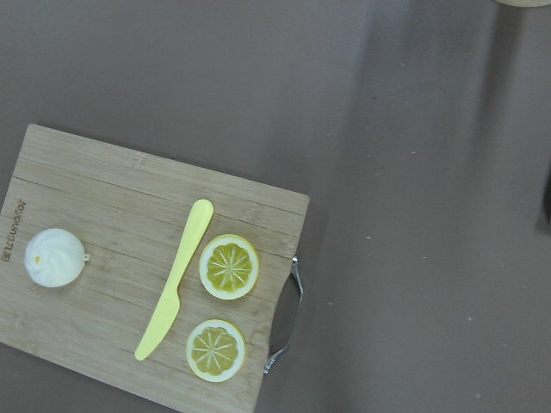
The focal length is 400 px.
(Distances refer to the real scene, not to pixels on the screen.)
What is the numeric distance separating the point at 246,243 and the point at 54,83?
30.7cm

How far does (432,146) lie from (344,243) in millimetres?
130

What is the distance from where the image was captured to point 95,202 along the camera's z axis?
429 millimetres

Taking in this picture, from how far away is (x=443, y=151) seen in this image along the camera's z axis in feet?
1.287

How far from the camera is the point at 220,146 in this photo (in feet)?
1.404

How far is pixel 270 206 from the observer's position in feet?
1.301

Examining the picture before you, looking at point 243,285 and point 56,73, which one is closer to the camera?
point 243,285

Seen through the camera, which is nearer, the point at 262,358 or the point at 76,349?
the point at 262,358

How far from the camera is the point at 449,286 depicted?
1.243 feet

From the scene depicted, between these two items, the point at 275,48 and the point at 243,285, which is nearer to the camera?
the point at 243,285

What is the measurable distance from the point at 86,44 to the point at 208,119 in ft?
0.594

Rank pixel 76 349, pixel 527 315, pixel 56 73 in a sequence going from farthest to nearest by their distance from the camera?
1. pixel 56 73
2. pixel 76 349
3. pixel 527 315

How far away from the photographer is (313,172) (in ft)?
1.344

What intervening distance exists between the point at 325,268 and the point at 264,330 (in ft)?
0.279

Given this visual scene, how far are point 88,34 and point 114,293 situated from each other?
30.3 centimetres

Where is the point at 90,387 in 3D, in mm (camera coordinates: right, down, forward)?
(-196, 193, 420)

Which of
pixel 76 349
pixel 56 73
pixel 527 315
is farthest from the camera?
pixel 56 73

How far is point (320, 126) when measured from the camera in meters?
0.414

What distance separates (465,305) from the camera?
37.5 cm

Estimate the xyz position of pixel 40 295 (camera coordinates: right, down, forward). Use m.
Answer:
(-0.254, 0.097, 0.427)

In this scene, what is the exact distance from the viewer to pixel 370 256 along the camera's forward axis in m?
0.393

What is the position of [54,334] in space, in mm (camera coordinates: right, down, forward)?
(-235, 137, 420)

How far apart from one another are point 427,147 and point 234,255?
21.8 centimetres
